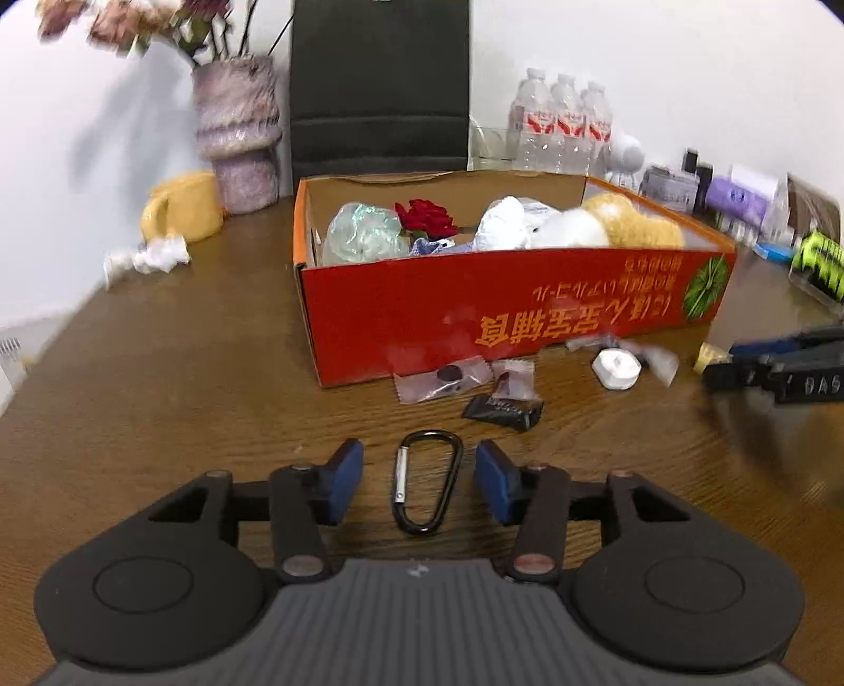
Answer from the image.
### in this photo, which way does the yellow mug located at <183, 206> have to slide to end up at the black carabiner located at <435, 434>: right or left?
Right.

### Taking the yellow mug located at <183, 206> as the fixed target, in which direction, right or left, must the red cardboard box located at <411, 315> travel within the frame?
Left.

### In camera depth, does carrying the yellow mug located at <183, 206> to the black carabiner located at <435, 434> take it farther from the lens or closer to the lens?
Closer.

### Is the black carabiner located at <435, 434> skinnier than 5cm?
Yes.

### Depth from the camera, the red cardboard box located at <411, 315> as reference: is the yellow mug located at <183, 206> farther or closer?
Farther.

